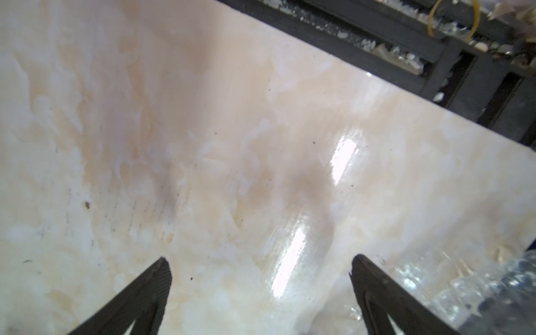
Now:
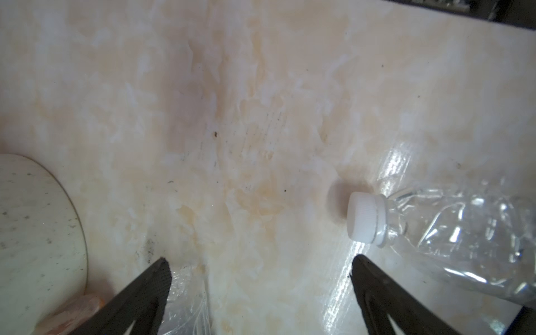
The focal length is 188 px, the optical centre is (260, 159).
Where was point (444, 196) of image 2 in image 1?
hidden
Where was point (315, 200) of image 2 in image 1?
[228, 289]
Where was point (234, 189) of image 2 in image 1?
[124, 274]
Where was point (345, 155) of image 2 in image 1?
[264, 243]
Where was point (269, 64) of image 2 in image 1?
[159, 117]
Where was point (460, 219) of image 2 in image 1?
hidden
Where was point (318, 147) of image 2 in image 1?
[232, 233]
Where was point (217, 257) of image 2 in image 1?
out of view
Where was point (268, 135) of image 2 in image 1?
[165, 213]
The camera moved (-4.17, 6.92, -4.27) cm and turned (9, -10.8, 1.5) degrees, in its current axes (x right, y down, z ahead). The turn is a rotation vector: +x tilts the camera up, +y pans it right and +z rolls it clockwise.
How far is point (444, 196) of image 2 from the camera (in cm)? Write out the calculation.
Match in image 1: hidden, so can't triangulate
Estimated depth ≈ 13.5 cm
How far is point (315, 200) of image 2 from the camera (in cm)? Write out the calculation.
Match in image 1: (228, 289)
Lens distortion: small, but non-square pixels can throw off triangulation
Estimated depth ≈ 15.6 cm
